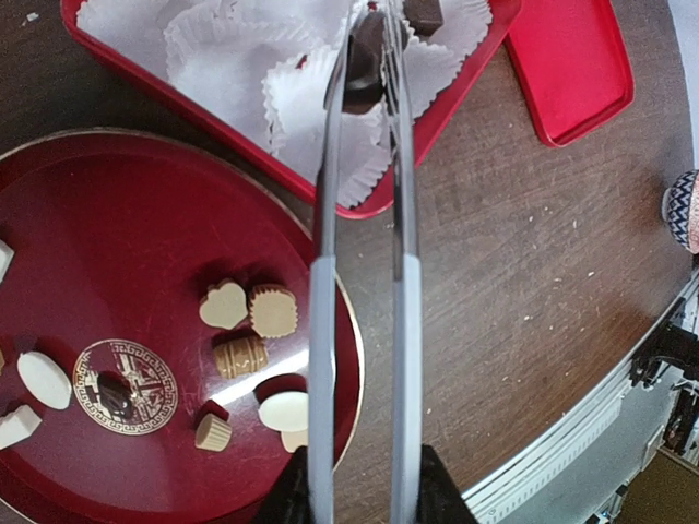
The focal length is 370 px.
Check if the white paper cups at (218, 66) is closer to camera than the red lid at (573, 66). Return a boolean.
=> True
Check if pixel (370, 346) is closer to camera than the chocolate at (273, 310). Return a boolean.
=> False
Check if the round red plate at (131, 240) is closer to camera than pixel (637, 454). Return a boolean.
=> True
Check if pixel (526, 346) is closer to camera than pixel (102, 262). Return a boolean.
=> False
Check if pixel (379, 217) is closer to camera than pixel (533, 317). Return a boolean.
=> True
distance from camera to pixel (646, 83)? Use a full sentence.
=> As far as I can tell, pixel (646, 83) is 32 centimetres from the camera.
